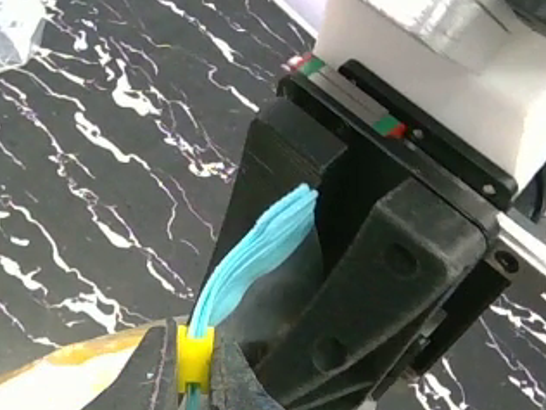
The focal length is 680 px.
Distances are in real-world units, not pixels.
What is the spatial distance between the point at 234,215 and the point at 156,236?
0.30 metres

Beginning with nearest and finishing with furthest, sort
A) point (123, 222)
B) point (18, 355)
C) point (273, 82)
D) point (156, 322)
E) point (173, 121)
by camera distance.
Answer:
point (18, 355) < point (156, 322) < point (123, 222) < point (173, 121) < point (273, 82)

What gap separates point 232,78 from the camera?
1.973 ft

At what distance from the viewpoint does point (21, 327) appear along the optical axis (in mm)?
381

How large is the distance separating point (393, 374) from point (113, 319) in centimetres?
25.4

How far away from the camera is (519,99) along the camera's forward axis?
0.451ft

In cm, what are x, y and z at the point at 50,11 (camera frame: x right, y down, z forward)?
(-17.8, -15.5, 53.9)

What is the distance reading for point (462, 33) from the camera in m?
0.12

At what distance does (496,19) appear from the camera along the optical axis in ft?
0.39

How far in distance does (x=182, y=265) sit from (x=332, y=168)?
32.7 centimetres

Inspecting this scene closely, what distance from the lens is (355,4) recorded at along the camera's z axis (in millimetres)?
152

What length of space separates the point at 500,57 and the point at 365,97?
0.103 ft

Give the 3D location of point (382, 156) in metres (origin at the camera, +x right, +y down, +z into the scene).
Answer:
(0.023, -0.010, 0.150)

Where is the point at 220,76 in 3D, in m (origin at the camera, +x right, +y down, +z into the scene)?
(-0.047, -0.110, 0.595)

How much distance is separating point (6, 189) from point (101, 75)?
13.9 centimetres

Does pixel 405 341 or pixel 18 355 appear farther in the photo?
pixel 18 355

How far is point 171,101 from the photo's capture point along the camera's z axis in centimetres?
54.9

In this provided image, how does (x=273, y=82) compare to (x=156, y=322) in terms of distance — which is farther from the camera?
(x=273, y=82)

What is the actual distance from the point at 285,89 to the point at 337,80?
12 millimetres

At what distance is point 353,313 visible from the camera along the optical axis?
0.15 m

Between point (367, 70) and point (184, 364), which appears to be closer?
point (184, 364)

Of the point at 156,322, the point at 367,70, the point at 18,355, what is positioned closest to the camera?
the point at 367,70

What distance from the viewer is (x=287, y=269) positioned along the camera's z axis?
0.547 ft
